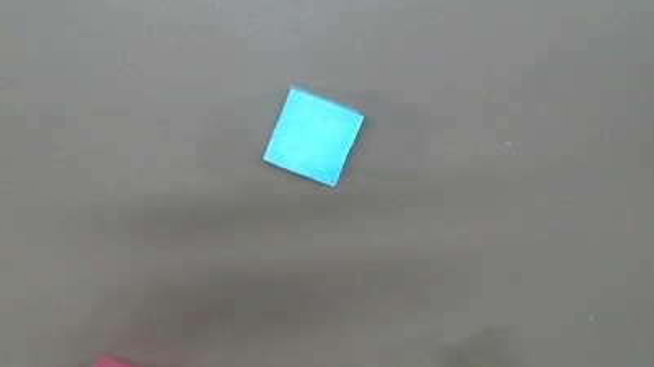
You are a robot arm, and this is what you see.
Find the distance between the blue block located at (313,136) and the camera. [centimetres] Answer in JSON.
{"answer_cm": 48.9}
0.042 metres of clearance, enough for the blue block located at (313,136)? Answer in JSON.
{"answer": false}
